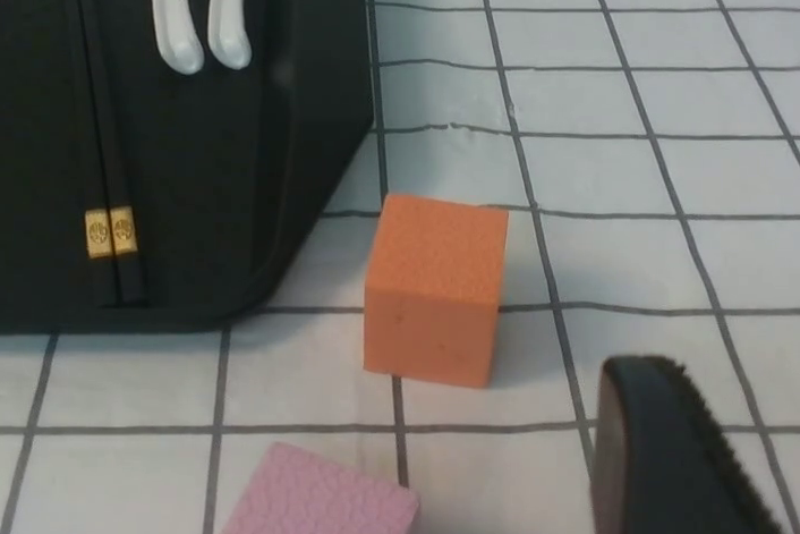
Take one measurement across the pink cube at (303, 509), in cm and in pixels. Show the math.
Real size ≈ 4.1 cm
Endpoints: (233, 509), (419, 509)
Size in pixels = 419 - 233 = 186 px
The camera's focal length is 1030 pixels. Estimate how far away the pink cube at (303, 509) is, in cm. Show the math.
Depth = focal length × real size / size in pixels = 1030 × 4.1 / 186 = 22.7 cm
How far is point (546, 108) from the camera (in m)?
0.406
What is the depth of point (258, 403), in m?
0.297
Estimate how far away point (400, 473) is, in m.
0.279
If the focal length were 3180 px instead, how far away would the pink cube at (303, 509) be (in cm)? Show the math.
Depth = focal length × real size / size in pixels = 3180 × 4.1 / 186 = 70.1 cm
